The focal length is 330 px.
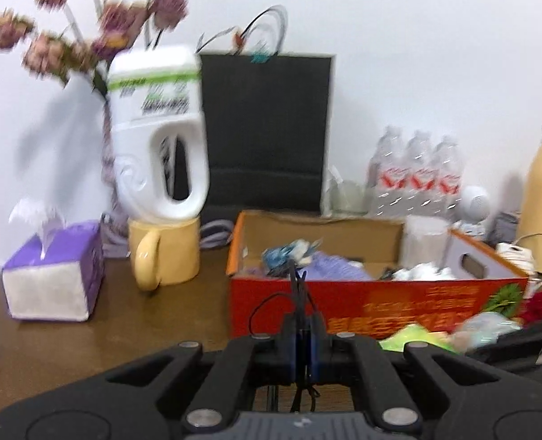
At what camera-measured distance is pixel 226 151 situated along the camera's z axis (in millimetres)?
537

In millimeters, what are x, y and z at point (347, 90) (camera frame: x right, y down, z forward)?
(144, -255, 605)

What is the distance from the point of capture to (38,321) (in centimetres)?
28.3

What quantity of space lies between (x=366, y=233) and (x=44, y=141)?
723mm

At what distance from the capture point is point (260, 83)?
1.680 ft

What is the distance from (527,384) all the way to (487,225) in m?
0.764

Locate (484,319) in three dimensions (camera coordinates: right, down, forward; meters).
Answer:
(0.178, 0.083, 0.231)

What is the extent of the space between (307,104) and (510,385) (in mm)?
507

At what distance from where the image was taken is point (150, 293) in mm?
372

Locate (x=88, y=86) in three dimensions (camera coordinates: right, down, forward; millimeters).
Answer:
(-398, -289, 605)

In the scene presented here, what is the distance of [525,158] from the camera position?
0.623 m

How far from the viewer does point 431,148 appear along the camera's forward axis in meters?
0.614

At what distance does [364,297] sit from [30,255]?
13.14 inches

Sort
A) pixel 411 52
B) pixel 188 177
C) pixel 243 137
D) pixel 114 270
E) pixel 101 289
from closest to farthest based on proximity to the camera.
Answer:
pixel 101 289 < pixel 114 270 < pixel 188 177 < pixel 243 137 < pixel 411 52

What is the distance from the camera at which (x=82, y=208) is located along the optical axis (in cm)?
67.4

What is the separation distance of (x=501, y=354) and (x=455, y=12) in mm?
706

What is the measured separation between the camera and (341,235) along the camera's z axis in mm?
496

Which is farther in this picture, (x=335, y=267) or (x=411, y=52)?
(x=411, y=52)

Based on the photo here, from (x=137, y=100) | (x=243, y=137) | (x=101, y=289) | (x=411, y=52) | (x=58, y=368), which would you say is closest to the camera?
(x=58, y=368)

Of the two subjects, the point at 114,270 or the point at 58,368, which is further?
the point at 114,270

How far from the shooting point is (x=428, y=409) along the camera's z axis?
65mm

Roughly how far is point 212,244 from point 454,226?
0.496 m

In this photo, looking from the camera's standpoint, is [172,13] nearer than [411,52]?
Yes
